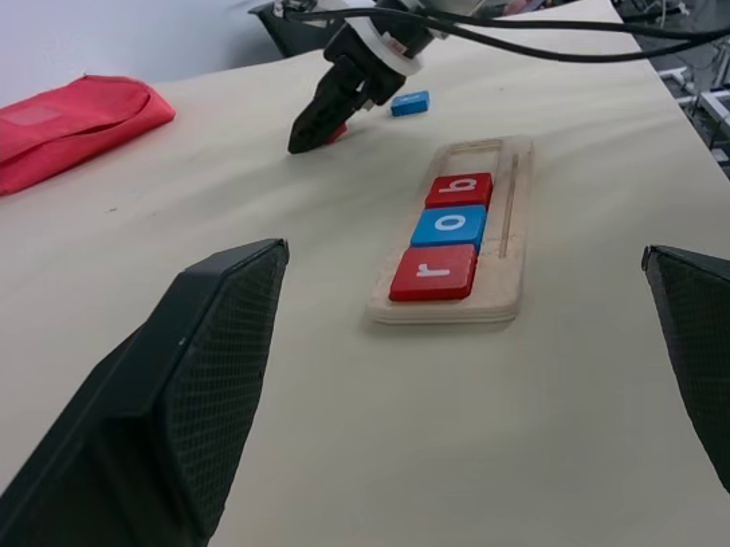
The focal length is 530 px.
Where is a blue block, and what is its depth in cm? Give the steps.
Position in the image: (409, 105)
Edges: (389, 109), (428, 100)
Span in pixels = √((428 − 389)² + (109 − 100)²) = 40 px
True span ≈ 3.4 cm
Distance from the camera = focal length × true span / span in pixels = 530 × 3.4 / 40 = 45.0 cm
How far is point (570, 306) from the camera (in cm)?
20.1
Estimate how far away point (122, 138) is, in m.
0.56
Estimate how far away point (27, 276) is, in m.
0.34
